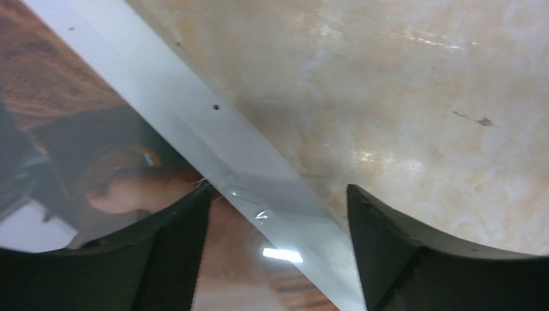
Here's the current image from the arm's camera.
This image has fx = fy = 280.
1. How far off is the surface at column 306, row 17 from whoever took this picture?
Approx. 14 centimeters.
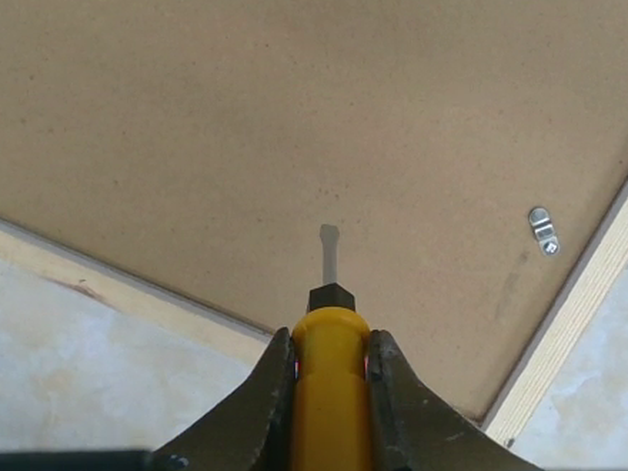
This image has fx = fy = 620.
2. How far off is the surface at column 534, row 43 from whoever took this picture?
Approx. 24 centimeters.
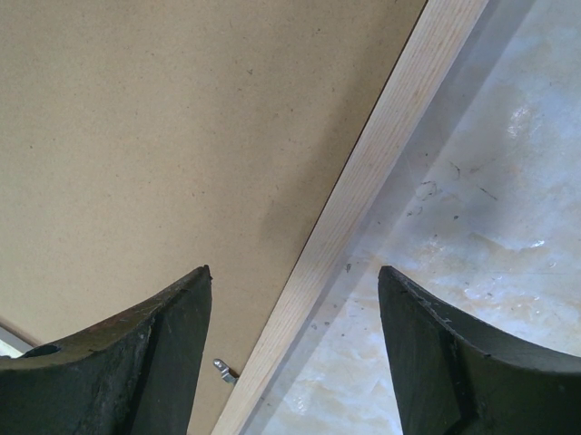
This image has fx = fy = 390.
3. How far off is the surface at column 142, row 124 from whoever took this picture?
Approx. 18 centimeters.
